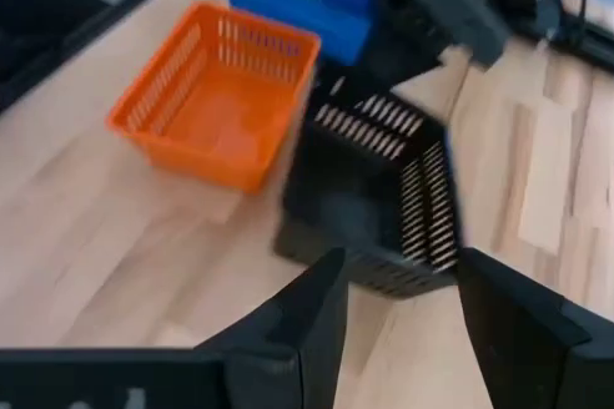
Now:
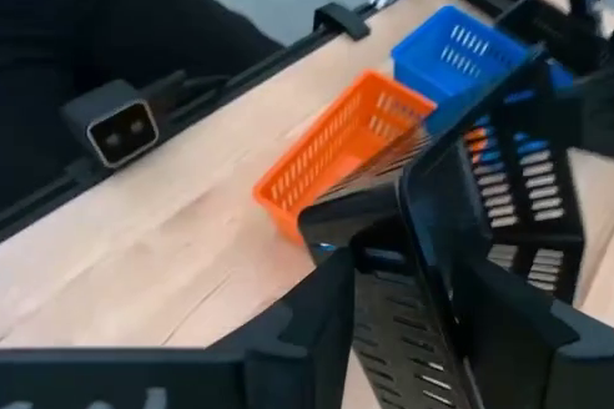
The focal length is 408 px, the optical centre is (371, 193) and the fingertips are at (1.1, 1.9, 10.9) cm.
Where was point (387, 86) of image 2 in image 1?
[225, 14]
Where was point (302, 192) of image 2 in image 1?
[169, 121]
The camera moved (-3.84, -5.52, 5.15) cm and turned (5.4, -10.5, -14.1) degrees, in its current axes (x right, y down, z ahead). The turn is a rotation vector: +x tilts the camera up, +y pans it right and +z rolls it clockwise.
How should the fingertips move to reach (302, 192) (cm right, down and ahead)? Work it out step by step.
In image 1: (169, 121)
Lens distortion: small
With the camera's turn undone = (169, 121) rotated by (-5.4, 10.5, 14.1) degrees = (274, 129)
Parallax in y = 129 - 192 = -63 px
Pixels from centre = 129 - 193 = -64 px
Depth = (focal length · move down - pixels from centre · move ahead) / parallax = (408 · (-5.52) - (-64) · 5.15) / (-63) = (-2252.16 - (-329.6)) / (-63) = -1922.56 / (-63) = 30.5 cm
Right of the camera = (x - centre x) · depth / focal length = (302 - 371) · 30.5 / 408 = -5.2 cm
Down from the camera = (y - centre y) · depth / focal length = (192 - 193) · 30.5 / 408 = -0.1 cm
Offset = (right, down, depth) - fingertips = (-5.2, -0.1, 30.5) - (1.1, 1.9, 10.9) = (-6.3, -2.0, 19.6) cm
Would the fingertips close on that exact spot? no
